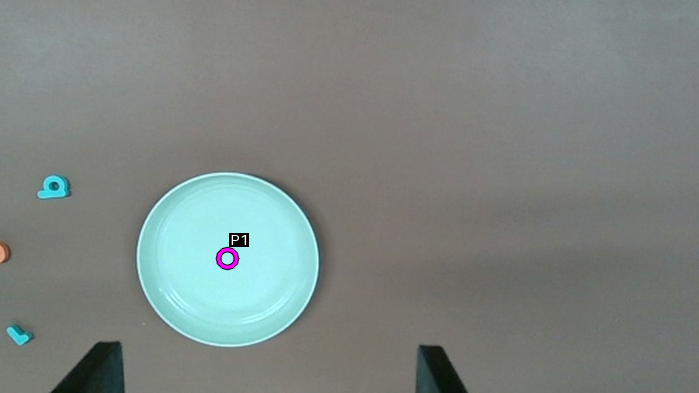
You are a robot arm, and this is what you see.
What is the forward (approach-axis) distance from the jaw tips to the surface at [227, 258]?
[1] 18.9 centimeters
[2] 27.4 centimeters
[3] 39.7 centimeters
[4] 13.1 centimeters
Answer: 3
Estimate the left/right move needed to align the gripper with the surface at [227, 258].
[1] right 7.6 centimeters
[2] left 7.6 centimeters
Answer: 2
